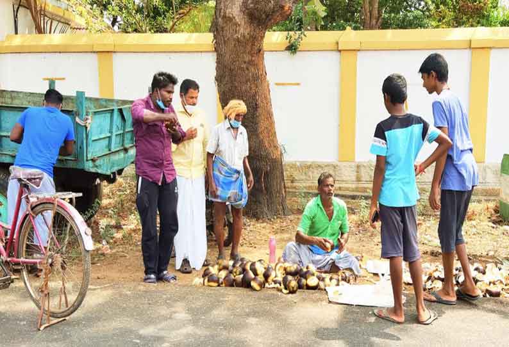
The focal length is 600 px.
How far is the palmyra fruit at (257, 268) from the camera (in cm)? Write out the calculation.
Endpoints: (250, 268), (264, 268)
Real span ≈ 13.3 cm
Span in pixels = 264 − 250 = 14 px
Depth = focal length × real span ÷ span in pixels = 600 × 13.3 ÷ 14 = 570.0 cm
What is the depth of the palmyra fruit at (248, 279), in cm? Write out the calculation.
Endpoints: (250, 270), (245, 287)
Real span ≈ 15.4 cm
Span in pixels = √((250 − 245)² + (287 − 270)²) = 18 px
Depth = focal length × real span ÷ span in pixels = 600 × 15.4 ÷ 18 = 513.3 cm
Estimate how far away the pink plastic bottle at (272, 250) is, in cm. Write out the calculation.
Endpoints: (272, 236), (272, 263)
Real span ≈ 28.3 cm
Span in pixels = 263 − 236 = 27 px
Depth = focal length × real span ÷ span in pixels = 600 × 28.3 ÷ 27 = 628.9 cm
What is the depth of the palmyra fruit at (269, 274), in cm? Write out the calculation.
Endpoints: (269, 265), (269, 282)
Real span ≈ 15.4 cm
Span in pixels = 282 − 265 = 17 px
Depth = focal length × real span ÷ span in pixels = 600 × 15.4 ÷ 17 = 543.5 cm
